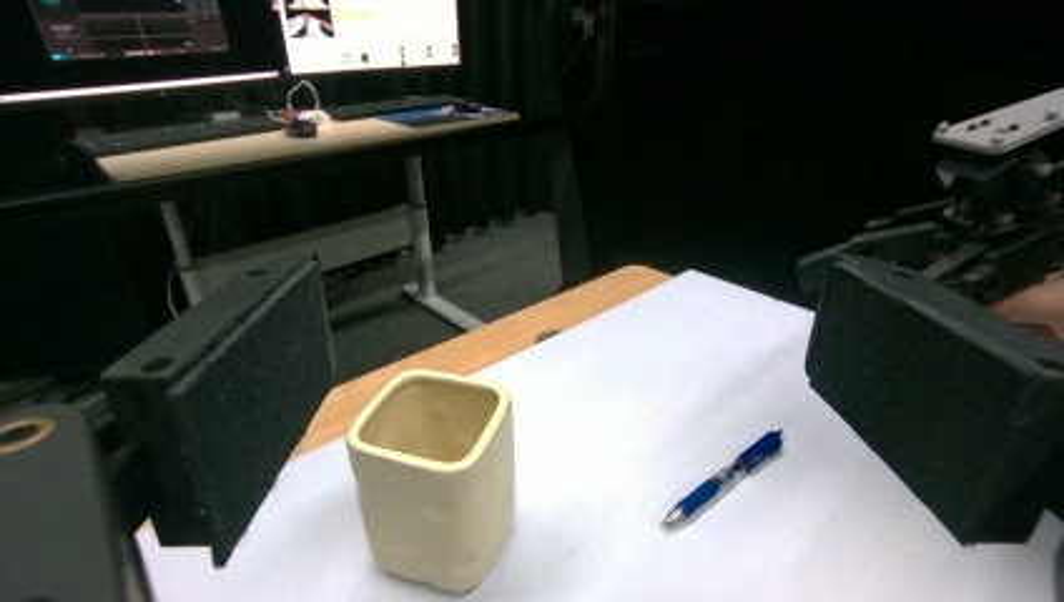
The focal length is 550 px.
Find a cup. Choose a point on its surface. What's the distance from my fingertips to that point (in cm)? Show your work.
Where the fingertips would meet: at (580, 311), depth ≈ 11.2 cm
Cup: at (430, 437), depth ≈ 37.9 cm
Forward = object depth - fingertip depth = 37.9 - 11.2 = 26.7 cm
Right of the fingertips ≈ -8.1 cm
Down from the fingertips ≈ 9.3 cm
Straight-line distance = sqrt(forward^2 + right^2 + down^2) = sqrt(26.7^2 + (-8.1)^2 + 9.3^2) = 29.4 cm
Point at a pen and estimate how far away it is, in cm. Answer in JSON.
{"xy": [764, 452], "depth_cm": 42.6}
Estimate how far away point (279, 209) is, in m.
2.00
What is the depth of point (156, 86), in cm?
132.0
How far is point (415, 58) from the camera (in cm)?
175.6
